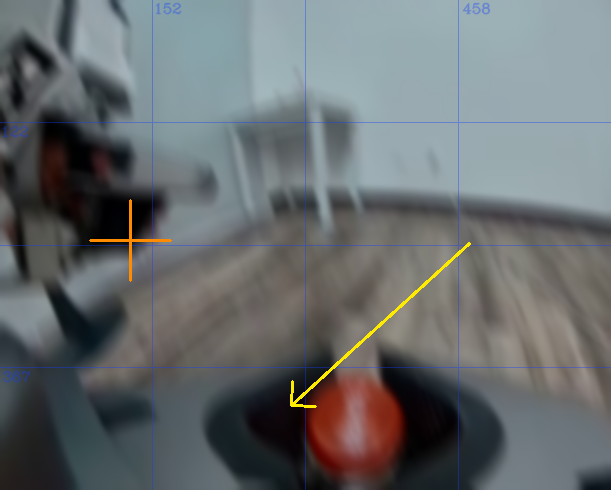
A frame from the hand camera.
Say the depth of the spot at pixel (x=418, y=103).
44.9 in

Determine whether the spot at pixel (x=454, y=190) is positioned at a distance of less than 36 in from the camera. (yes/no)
no

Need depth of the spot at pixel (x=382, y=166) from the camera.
58.8 in

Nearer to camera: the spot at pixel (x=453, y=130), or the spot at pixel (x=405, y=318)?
the spot at pixel (x=405, y=318)

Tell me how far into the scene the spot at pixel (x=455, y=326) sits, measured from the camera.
17.2 in

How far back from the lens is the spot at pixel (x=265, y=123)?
52.3 in

